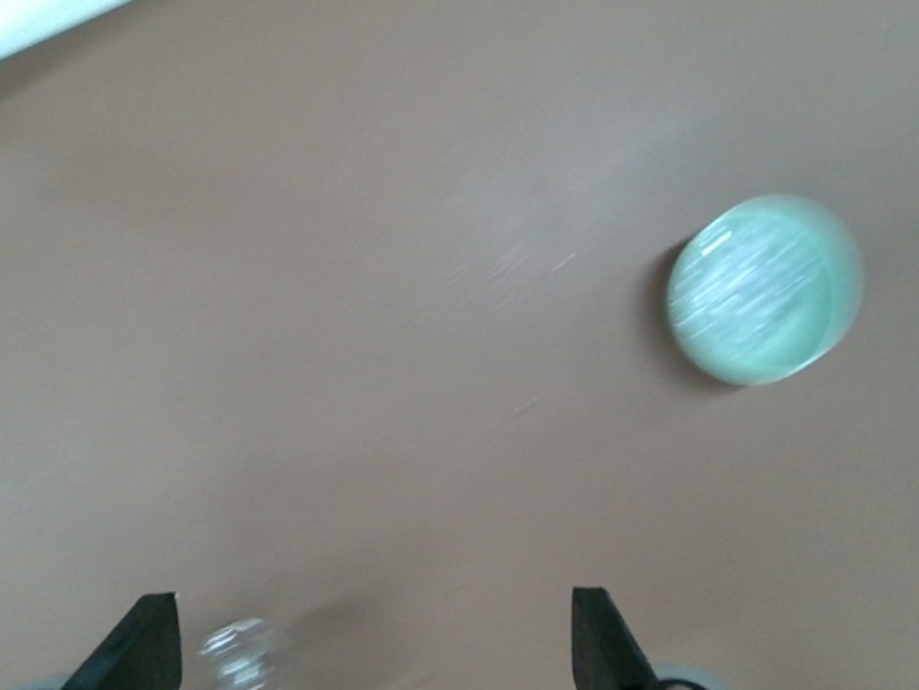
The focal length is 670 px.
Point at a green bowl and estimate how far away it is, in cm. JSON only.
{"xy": [764, 295], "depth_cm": 53.8}
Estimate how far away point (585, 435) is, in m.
0.57
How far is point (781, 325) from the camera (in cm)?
54.0
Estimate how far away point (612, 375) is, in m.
0.57
